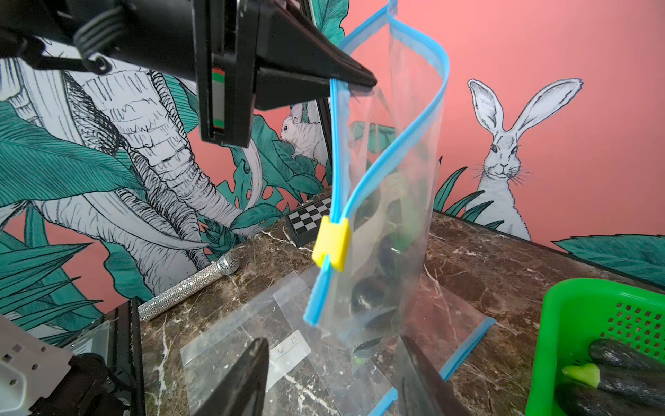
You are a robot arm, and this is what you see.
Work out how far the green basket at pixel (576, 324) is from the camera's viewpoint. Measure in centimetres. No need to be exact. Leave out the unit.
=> 30
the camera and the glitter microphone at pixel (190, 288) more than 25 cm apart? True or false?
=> true
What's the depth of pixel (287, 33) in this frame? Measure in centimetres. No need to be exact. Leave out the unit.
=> 11
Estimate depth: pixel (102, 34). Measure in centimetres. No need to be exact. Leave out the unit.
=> 10
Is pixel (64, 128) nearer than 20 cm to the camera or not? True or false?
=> false
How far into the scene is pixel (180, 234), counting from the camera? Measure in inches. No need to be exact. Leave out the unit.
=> 25
